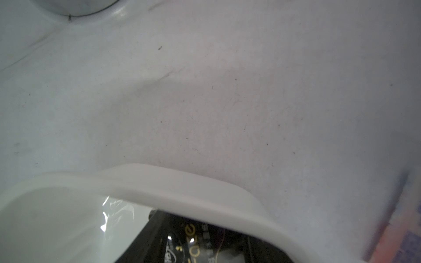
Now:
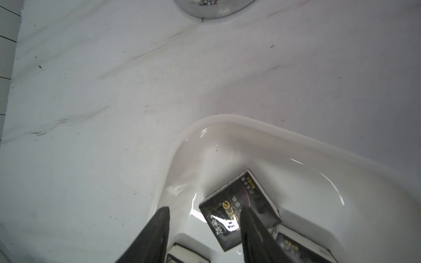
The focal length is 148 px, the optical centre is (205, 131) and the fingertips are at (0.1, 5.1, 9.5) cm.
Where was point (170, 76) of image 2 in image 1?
[41, 99]
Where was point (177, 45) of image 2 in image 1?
[42, 55]
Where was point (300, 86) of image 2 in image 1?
[198, 95]
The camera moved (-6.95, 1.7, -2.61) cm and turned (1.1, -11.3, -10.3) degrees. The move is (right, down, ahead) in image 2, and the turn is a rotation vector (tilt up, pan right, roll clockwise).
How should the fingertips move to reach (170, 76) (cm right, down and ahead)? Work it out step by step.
Same point in image 1: (41, 99)
Lens distortion: small
With the camera's turn undone = (41, 99) rotated by (-1.1, 11.3, 10.3) degrees = (102, 85)
Parallax in x = 102 - 170 = -68 px
Pixels from centre = 102 - 205 = -103 px
Depth = (focal length * move right - pixels from centre * move ahead) / parallax = (148 * (-6.95) - (-103) * (-2.61)) / (-68) = (-1028.6 - 268.83) / (-68) = -1297.43 / (-68) = 19.1 cm
Right of the camera ~ -4.5 cm
Down from the camera ~ -6.7 cm
Offset = (right, down, depth) - fingertips = (-4.5, -6.7, 19.1) - (0.1, 5.1, 9.5) = (-4.6, -11.8, 9.6) cm
Is that point where the fingertips would close? no
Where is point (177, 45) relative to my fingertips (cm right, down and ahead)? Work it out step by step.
Same point in image 1: (42, 55)
Lens distortion: small
With the camera's turn undone = (42, 55) rotated by (-1.1, 11.3, 10.3) degrees = (109, 49)
Parallax in x = 109 - 177 = -68 px
Pixels from centre = 109 - 205 = -96 px
Depth = (focal length * move right - pixels from centre * move ahead) / parallax = (148 * (-6.95) - (-96) * (-2.61)) / (-68) = (-1028.6 - 250.56) / (-68) = -1279.16 / (-68) = 18.8 cm
Right of the camera ~ -3.6 cm
Down from the camera ~ -10.3 cm
Offset = (right, down, depth) - fingertips = (-3.6, -10.3, 18.8) - (0.1, 5.1, 9.5) = (-3.7, -15.4, 9.3) cm
Is that point where the fingertips would close? no
